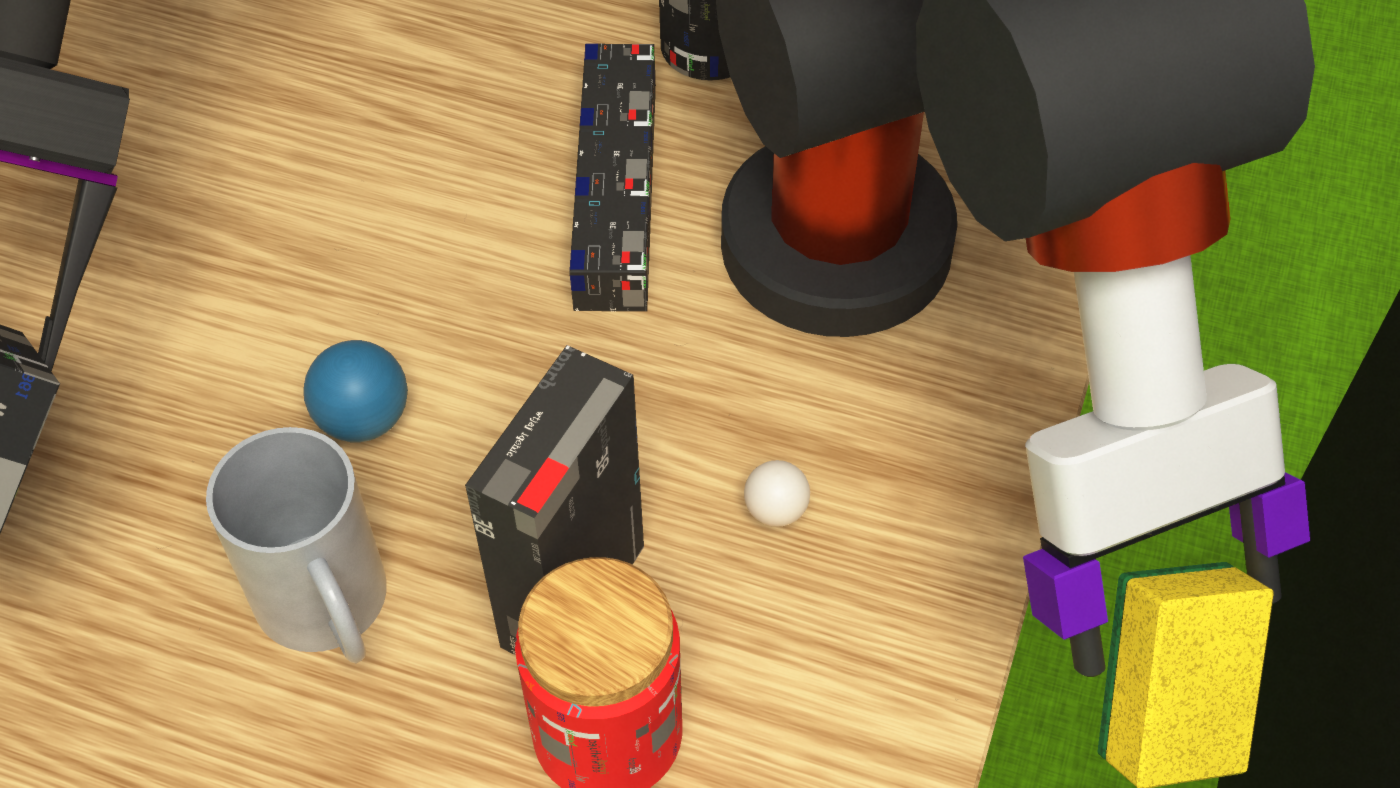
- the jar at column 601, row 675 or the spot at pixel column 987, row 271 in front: the jar at column 601, row 675
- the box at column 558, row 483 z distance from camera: 79.2 cm
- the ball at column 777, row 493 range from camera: 94.0 cm
